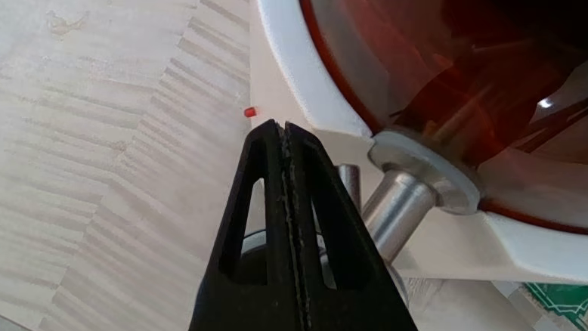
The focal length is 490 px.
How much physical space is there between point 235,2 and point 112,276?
0.237 meters

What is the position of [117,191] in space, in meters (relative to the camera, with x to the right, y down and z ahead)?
(-0.136, 0.020, 0.363)

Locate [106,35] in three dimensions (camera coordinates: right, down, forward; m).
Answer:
(-0.155, -0.107, 0.386)

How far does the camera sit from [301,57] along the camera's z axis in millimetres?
146

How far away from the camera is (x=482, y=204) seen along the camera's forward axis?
0.143 m

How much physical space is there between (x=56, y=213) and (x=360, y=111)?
0.977 feet

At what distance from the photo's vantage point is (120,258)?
354 mm

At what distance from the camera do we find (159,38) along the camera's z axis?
387 millimetres

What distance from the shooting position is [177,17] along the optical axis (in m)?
0.392

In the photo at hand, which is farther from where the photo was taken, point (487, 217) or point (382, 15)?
point (487, 217)

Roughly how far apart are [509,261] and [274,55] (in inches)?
3.51

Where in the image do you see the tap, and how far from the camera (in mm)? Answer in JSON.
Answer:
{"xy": [400, 211], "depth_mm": 135}

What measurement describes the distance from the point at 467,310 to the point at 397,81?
0.958 ft

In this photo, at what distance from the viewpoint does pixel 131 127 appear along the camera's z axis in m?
0.373

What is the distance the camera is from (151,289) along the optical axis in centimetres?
35.2

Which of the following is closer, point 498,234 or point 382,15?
point 382,15

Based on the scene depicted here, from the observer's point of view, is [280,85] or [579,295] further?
[579,295]

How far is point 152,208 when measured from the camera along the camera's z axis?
36.2 centimetres
